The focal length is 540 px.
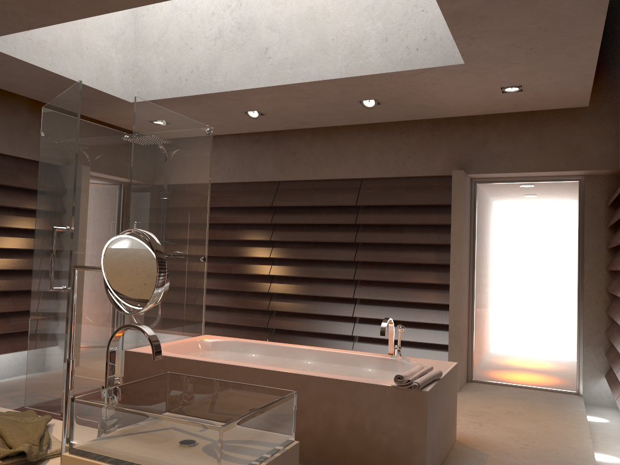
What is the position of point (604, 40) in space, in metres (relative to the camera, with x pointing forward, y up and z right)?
(4.70, 1.68, 2.58)

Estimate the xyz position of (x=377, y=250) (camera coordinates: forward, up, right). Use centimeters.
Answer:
(542, -19, 68)

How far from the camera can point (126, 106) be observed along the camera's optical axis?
5007 mm

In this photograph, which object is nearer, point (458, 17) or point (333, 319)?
point (458, 17)

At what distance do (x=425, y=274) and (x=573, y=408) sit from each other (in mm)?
1668

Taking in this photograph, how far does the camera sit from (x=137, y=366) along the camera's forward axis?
3.49 meters

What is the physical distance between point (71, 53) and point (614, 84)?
4.54 meters

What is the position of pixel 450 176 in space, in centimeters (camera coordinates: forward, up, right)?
(527, 55, 138)

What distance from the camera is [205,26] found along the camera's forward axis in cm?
456

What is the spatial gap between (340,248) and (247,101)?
1814 mm

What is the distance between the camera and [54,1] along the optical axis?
2.94 meters

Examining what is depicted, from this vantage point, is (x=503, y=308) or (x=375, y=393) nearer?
(x=375, y=393)

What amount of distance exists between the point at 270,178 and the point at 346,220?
105 cm

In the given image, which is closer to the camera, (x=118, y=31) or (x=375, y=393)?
(x=375, y=393)

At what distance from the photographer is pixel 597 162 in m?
4.66

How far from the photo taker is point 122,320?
4715mm

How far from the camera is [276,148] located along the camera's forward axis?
6.01 m

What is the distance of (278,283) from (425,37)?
307 cm

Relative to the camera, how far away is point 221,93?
4492 mm

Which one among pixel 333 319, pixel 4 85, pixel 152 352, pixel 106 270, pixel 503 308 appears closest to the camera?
pixel 106 270

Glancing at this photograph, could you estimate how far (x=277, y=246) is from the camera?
5917 millimetres

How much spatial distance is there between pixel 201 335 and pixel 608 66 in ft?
13.6

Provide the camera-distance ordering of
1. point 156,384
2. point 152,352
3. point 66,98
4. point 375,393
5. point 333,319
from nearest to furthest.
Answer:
point 152,352, point 156,384, point 375,393, point 66,98, point 333,319
